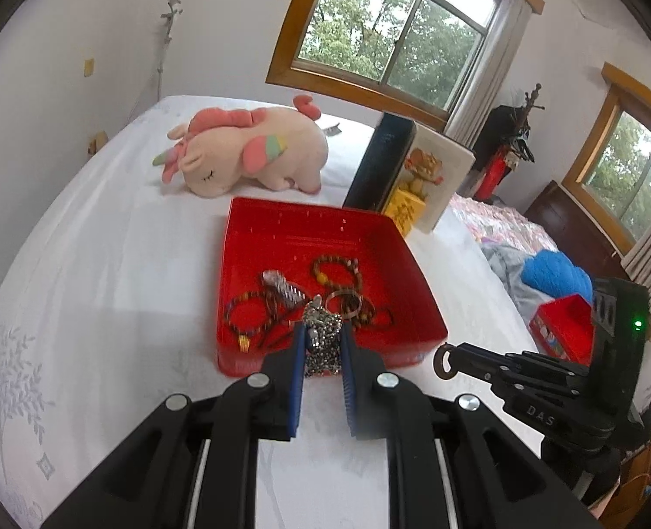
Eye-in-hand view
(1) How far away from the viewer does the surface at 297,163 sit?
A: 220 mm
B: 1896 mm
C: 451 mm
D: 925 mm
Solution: C
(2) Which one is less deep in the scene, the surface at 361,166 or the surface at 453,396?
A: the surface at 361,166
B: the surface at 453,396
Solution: B
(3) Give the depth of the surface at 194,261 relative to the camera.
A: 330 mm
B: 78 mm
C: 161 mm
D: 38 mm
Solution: A
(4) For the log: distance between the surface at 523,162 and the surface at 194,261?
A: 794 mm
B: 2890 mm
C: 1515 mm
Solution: B
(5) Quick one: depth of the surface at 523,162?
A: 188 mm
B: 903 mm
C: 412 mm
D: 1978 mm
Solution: D
